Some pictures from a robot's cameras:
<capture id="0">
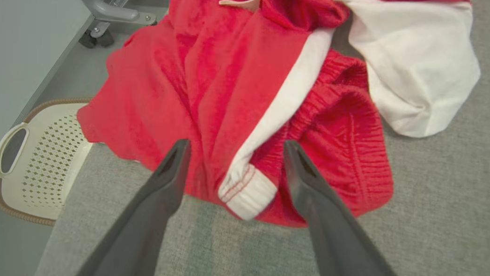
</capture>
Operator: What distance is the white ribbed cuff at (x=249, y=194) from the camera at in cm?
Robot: 10 centimeters.
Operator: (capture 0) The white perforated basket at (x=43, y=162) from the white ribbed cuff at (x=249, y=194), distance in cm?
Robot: 61 centimeters.
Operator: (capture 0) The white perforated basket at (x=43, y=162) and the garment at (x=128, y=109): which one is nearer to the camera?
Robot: The garment.
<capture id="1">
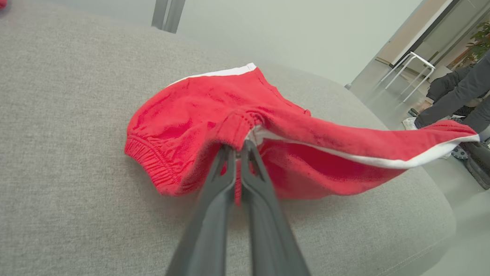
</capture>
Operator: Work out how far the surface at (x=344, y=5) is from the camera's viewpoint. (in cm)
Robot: 87 centimeters.
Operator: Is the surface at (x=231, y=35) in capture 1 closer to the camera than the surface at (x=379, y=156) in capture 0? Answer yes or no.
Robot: No.
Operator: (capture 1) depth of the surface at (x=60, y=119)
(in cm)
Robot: 20 centimeters.
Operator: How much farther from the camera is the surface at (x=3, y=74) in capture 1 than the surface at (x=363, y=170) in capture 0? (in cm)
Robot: 8 centimeters.
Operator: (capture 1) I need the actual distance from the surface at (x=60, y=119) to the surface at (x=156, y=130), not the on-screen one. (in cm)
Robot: 9 centimeters.
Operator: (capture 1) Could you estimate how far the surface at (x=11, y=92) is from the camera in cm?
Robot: 19 centimeters.
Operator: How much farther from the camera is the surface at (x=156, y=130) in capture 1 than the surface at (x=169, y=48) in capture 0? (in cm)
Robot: 4 centimeters.
